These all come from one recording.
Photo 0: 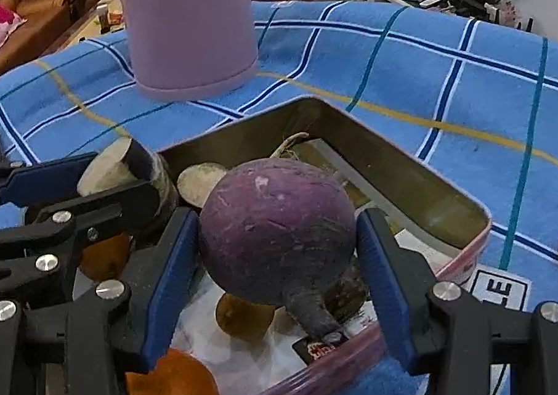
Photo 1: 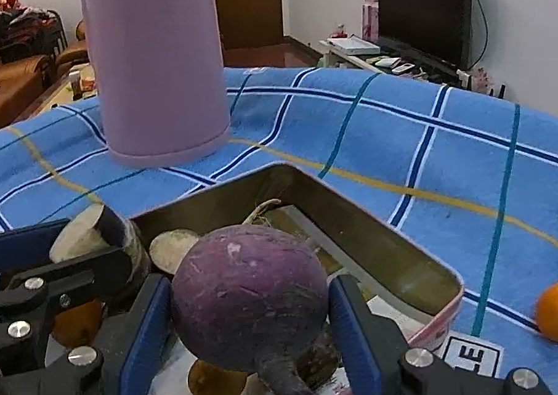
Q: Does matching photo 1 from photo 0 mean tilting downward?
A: no
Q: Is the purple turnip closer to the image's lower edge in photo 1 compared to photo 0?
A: yes
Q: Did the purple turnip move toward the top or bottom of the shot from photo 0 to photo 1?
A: bottom
